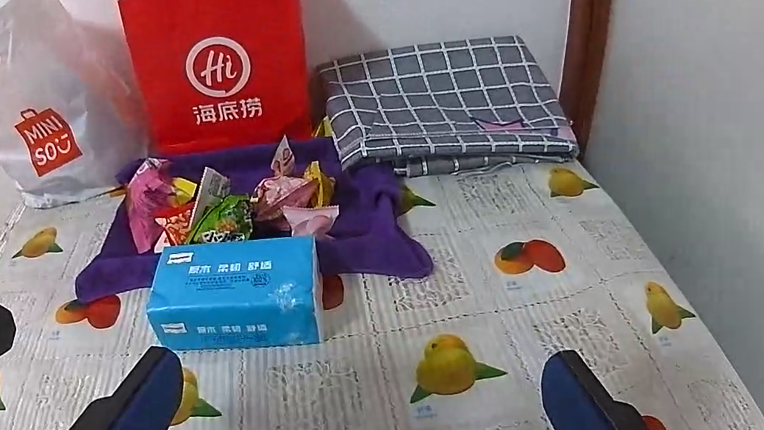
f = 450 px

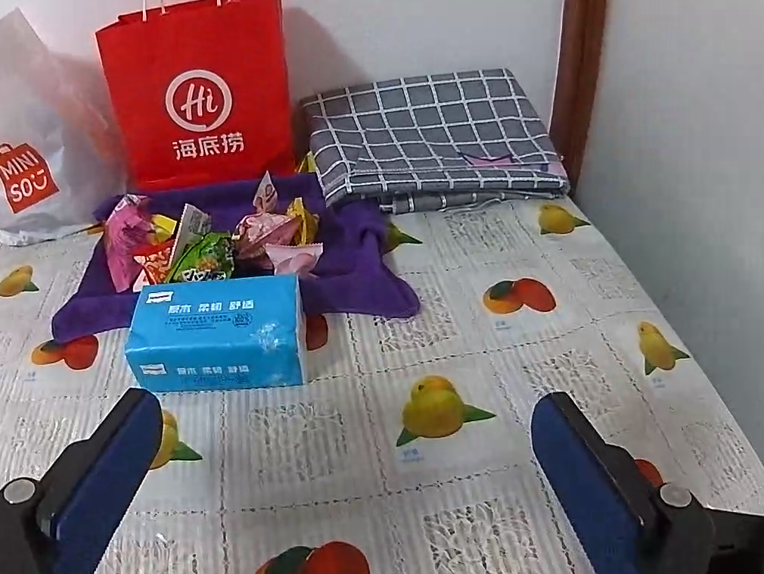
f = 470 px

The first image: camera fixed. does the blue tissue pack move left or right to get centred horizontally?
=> Right.
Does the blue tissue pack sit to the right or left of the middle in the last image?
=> Left.
